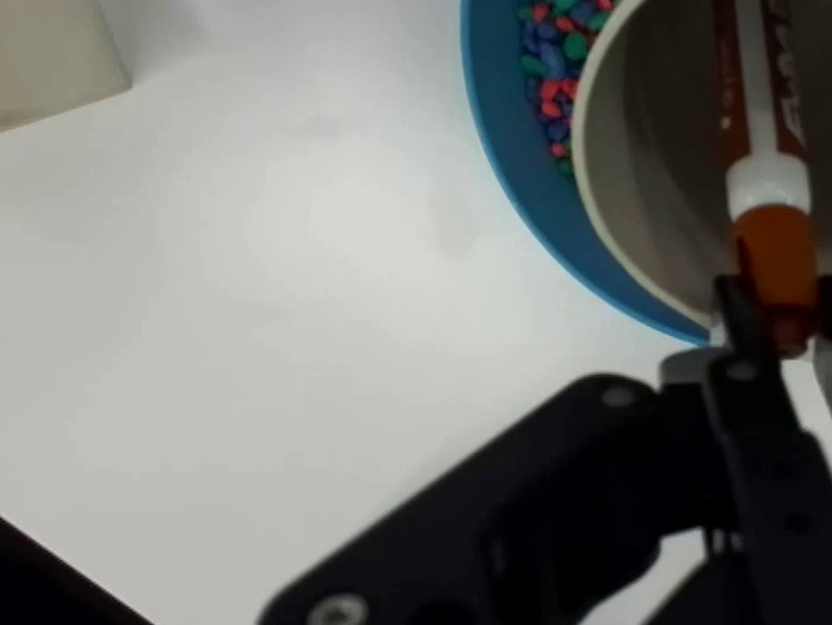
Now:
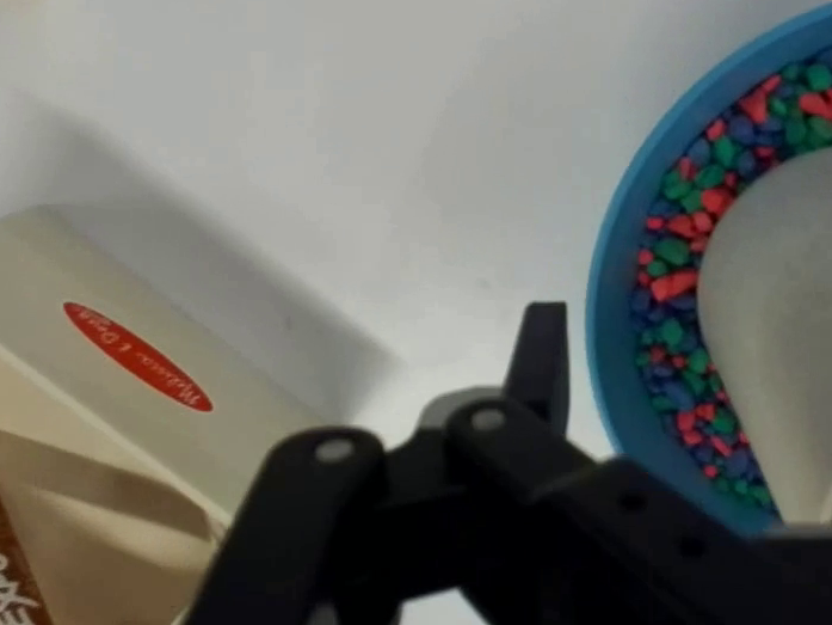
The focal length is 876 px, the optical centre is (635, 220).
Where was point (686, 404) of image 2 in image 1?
[556, 71]
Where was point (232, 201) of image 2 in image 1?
out of view
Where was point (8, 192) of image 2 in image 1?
out of view
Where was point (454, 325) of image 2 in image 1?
out of view
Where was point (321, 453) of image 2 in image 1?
on the gripper
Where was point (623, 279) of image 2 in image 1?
out of view
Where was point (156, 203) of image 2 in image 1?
out of view
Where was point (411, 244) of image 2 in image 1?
out of view
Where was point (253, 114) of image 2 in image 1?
out of view
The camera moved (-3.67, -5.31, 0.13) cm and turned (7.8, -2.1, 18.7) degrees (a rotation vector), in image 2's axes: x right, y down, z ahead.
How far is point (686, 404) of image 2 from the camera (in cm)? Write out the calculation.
Same point in image 1: (556, 71)
Lens distortion: small
With the camera's turn undone = (556, 71) rotated by (-7.8, 2.1, -18.7) degrees = (565, 217)
Parallax in y = 217 - 404 = -187 px
Pixels from centre = 217 - 220 = -3 px
Depth = (focal length * move down - pixels from centre * move ahead) / parallax = (876 * (-5.31) - (-3) * 0.13) / (-187) = (-4651.56 - (-0.39)) / (-187) = -4651.17 / (-187) = 24.9 cm
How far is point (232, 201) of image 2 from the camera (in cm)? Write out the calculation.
Same point in image 1: out of view, so can't triangulate
Estimated depth: about 30.2 cm
